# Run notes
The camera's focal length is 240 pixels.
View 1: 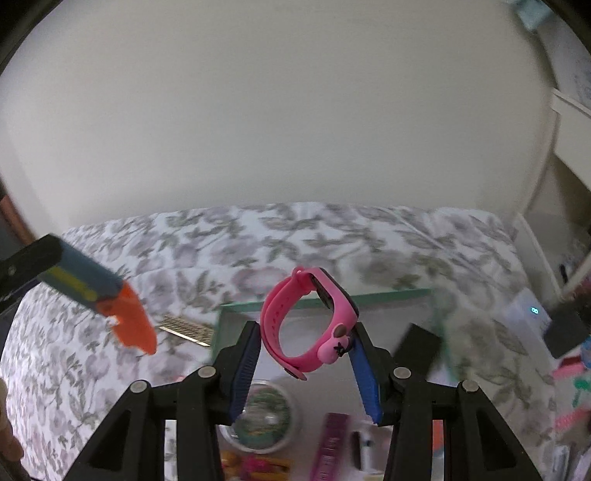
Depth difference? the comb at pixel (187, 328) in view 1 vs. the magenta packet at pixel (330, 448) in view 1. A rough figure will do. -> Approx. 11 centimetres
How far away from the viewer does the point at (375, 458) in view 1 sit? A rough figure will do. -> Approx. 11 centimetres
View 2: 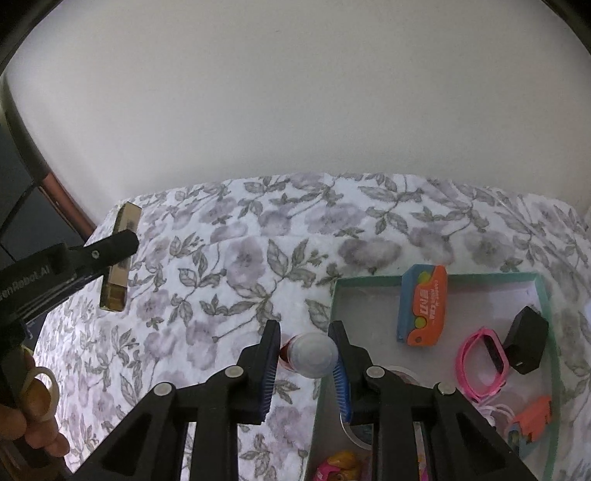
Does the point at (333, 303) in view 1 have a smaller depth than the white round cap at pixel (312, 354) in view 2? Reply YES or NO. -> NO
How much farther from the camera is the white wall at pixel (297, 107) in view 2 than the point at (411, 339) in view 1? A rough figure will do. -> 15 centimetres
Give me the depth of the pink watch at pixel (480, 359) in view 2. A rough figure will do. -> Approx. 15 centimetres
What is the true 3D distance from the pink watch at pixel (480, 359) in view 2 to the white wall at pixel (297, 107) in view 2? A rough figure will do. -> Approx. 41 centimetres
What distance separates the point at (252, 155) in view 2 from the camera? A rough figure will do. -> Approx. 43 centimetres
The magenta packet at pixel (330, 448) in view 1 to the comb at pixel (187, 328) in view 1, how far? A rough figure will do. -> Approx. 20 centimetres
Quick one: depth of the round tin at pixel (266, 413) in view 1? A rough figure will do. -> Approx. 16 centimetres
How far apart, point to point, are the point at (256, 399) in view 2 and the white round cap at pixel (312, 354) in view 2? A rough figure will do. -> Approx. 3 centimetres
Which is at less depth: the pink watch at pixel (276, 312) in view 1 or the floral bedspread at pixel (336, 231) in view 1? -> The pink watch
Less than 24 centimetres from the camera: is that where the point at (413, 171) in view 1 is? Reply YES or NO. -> NO
